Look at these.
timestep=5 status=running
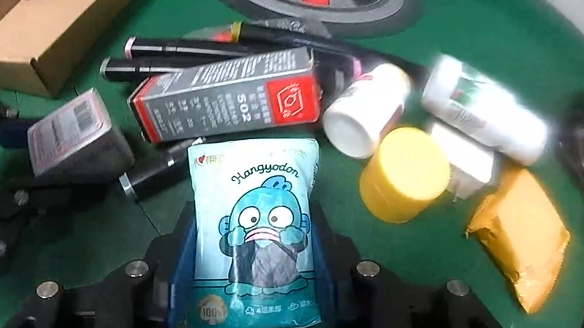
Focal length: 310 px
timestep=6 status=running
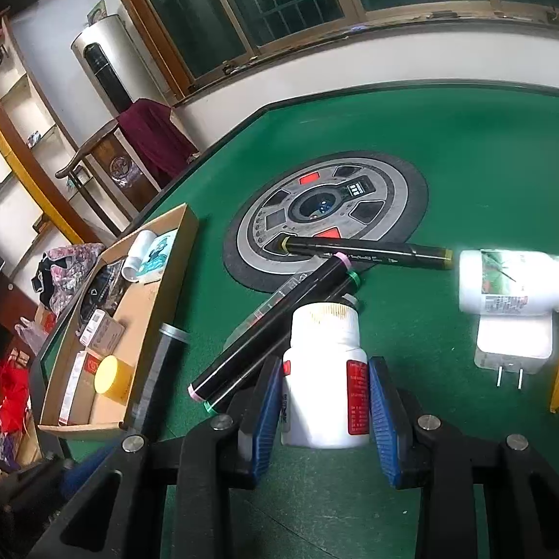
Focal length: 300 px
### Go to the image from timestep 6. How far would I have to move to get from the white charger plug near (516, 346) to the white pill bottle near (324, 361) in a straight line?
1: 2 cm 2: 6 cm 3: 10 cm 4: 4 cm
3: 10 cm

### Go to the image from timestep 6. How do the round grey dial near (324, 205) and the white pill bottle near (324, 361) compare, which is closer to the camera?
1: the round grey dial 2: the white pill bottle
2: the white pill bottle

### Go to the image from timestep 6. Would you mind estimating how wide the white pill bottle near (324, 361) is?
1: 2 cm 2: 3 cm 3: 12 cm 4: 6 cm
2: 3 cm

